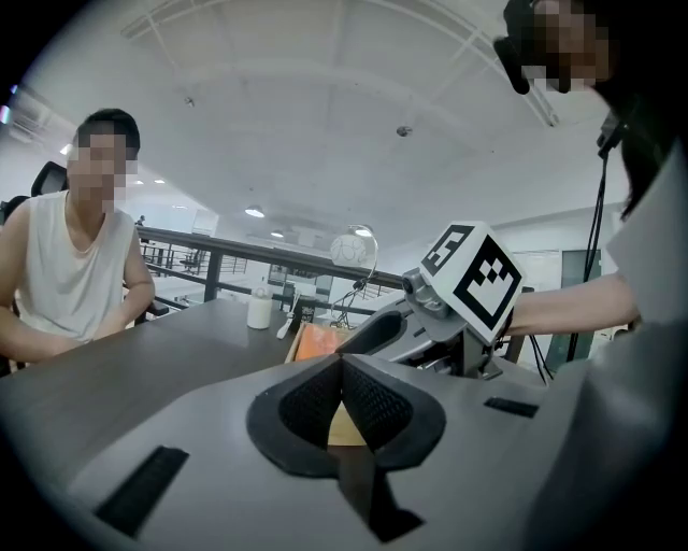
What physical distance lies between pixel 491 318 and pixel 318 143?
12.098ft

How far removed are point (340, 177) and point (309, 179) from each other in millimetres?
789

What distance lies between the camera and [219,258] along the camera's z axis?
733mm

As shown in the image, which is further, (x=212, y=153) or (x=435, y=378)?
(x=212, y=153)

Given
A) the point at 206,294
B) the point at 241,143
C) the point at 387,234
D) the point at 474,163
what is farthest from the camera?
the point at 387,234

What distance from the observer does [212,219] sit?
4181 millimetres

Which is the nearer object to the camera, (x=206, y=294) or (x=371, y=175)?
(x=206, y=294)

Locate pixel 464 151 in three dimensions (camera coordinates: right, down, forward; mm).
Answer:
(2201, -2248, 2091)

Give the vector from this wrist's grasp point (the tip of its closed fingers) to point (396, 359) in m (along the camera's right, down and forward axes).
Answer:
(0.034, 0.014, 0.007)

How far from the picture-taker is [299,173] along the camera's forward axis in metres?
3.48

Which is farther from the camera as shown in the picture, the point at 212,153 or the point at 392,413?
the point at 212,153

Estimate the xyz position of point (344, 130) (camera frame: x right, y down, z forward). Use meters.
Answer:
(0.026, -2.559, 2.310)

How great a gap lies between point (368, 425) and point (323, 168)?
4.09 metres

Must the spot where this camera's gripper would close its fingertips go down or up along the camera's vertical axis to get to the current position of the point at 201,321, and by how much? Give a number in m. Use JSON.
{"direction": "down", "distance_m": 0.078}

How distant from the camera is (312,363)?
0.295 feet

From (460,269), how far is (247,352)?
1.301 ft

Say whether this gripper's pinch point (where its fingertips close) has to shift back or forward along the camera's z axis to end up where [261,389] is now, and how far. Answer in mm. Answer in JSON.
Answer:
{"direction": "back", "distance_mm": 52}

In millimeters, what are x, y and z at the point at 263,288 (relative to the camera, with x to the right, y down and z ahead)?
(-226, 39, 436)

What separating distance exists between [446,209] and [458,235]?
158.35 inches

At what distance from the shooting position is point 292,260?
2.487 ft

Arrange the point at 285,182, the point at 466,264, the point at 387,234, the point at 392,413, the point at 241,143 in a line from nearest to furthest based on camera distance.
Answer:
the point at 392,413 < the point at 466,264 < the point at 241,143 < the point at 285,182 < the point at 387,234

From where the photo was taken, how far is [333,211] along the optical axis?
4753 millimetres

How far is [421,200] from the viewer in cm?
371.9

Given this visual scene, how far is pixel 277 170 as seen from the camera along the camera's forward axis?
3.38 metres

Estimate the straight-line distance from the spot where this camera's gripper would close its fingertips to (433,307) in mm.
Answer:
73

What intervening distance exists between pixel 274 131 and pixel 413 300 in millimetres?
3790

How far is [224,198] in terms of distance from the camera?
13.031 feet
